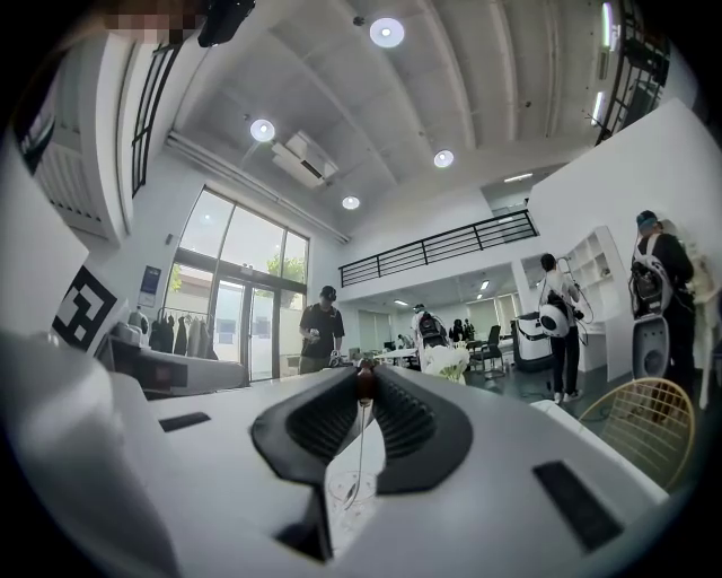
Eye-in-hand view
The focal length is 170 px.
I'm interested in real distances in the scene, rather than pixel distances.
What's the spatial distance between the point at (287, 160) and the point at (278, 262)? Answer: 266.4 centimetres.
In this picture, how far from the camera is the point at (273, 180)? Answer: 395.2 centimetres.
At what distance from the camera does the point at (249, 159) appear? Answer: 331.9 centimetres.
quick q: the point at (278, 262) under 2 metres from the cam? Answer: No.
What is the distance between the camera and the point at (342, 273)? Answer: 621.9 centimetres.
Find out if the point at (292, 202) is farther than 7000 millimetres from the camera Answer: No.
